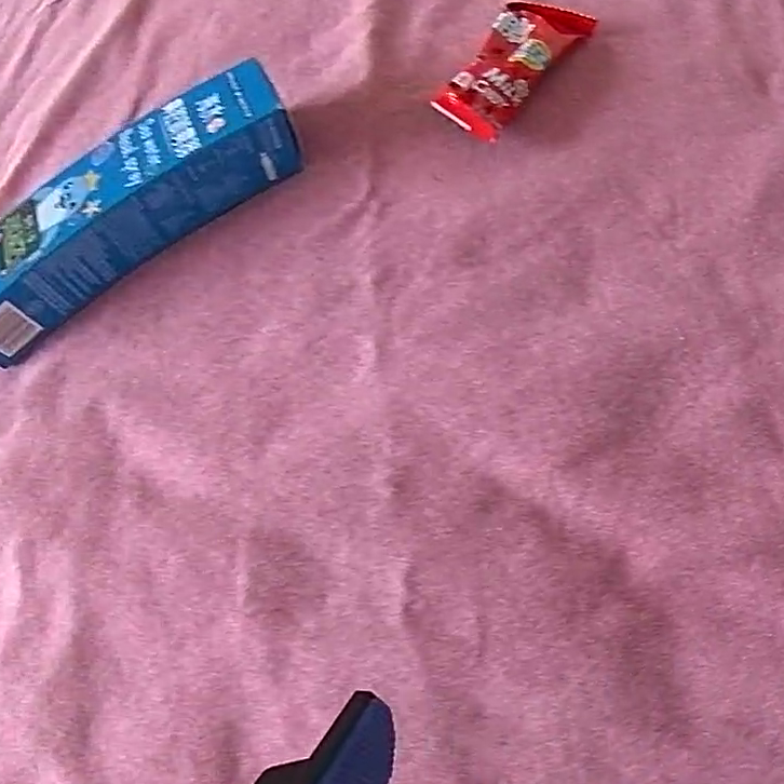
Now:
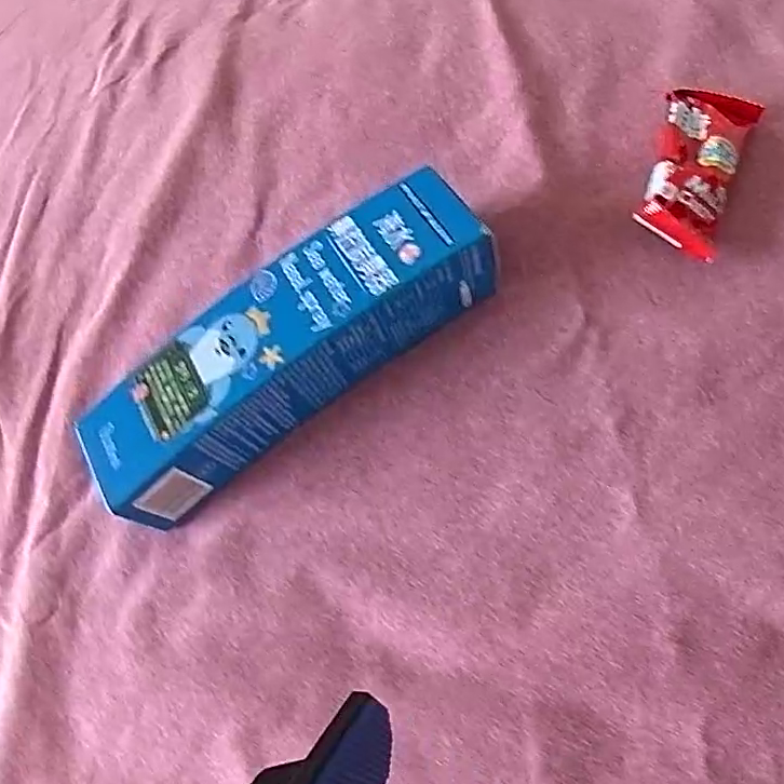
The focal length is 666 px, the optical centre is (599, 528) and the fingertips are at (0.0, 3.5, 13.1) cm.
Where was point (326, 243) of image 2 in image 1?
[157, 119]
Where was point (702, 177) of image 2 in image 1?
[502, 69]
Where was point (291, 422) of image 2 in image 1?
[111, 273]
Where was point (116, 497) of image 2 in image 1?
out of view
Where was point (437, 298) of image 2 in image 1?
[239, 167]
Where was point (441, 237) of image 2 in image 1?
[243, 111]
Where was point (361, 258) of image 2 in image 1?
[178, 130]
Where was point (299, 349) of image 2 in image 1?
[113, 201]
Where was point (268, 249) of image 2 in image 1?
[119, 128]
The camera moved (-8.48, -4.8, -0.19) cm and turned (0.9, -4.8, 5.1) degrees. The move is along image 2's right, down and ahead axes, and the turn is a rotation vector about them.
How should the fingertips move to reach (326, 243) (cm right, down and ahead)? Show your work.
Match in image 1: (157, 119)
Lens distortion: too large to triangulate
Depth by eye ≈ 21.6 cm
Right of the camera ≈ -10.1 cm
Down from the camera ≈ -10.6 cm
From the fingertips = (right, down, depth) - fingertips = (-10.1, -10.6, 21.6) - (0.0, 3.5, 13.1) = (-10.1, -14.1, 8.5) cm
Between the fingers? no
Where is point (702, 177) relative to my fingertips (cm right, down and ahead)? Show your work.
Match in image 1: (502, 69)
Lens distortion: too large to triangulate
Depth by eye ≈ 25.3 cm
Right of the camera ≈ 4.4 cm
Down from the camera ≈ -14.9 cm
From the fingertips = (right, down, depth) - fingertips = (4.4, -14.9, 25.3) - (0.0, 3.5, 13.1) = (4.4, -18.4, 12.2) cm
Between the fingers? no
